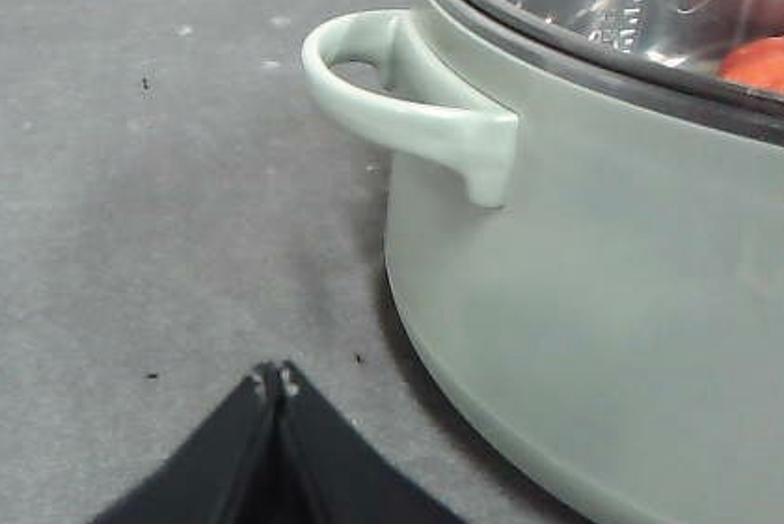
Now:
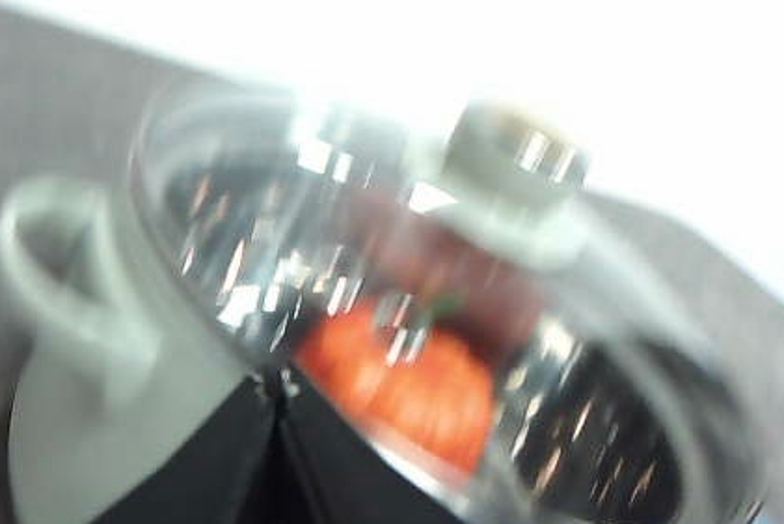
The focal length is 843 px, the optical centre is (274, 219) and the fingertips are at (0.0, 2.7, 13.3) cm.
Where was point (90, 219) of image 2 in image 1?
[397, 28]
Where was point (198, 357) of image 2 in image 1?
[574, 110]
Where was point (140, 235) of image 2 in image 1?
[458, 10]
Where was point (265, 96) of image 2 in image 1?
out of view
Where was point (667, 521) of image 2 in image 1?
out of view
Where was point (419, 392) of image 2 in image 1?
out of view
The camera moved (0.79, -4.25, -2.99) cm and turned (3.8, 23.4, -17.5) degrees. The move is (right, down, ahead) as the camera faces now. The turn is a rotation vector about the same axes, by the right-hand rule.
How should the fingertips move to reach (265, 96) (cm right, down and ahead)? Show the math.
Match in image 1: out of view, so can't triangulate
Estimated depth ≈ 36.1 cm
Right of the camera = (x - centre x) * depth / focal length = (265 - 274) * 36.1 / 843 = -0.4 cm
Down from the camera = (y - centre y) * depth / focal length = (96 - 219) * 36.1 / 843 = -5.3 cm
From the fingertips = (right, down, depth) - fingertips = (-0.4, -5.3, 36.1) - (0.0, 2.7, 13.3) = (-0.4, -8.0, 22.8) cm
Between the fingers? no
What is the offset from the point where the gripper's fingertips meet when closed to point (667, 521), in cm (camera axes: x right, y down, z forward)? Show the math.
Match in image 1: out of view, so can't triangulate
Estimated depth ≈ 27.6 cm
Right of the camera ≈ 12.7 cm
Down from the camera ≈ 9.8 cm
From the fingertips = (right, down, depth) - fingertips = (12.7, 9.8, 27.6) - (0.0, 2.7, 13.3) = (12.7, 7.1, 14.3) cm
Between the fingers? no
